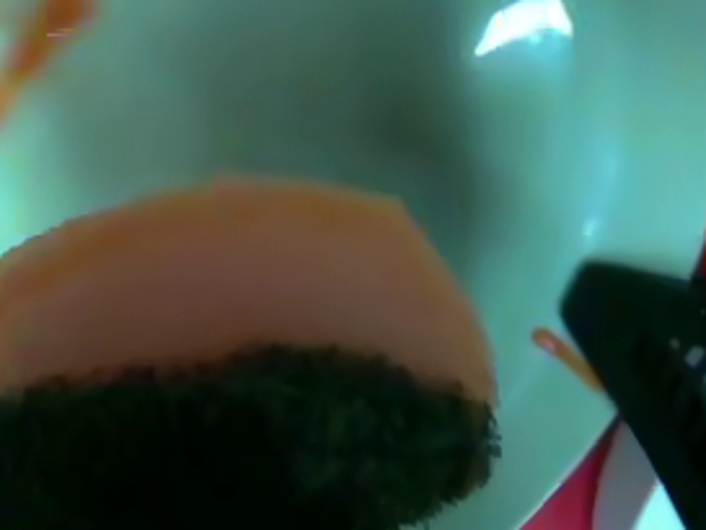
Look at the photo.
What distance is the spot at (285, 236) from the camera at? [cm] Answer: 7.2cm
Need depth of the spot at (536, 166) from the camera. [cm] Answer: 16.6cm
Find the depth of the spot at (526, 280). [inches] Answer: 7.1in
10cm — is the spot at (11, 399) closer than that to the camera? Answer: yes
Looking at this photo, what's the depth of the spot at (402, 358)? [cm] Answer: 6.9cm
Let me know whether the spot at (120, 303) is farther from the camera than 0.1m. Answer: no
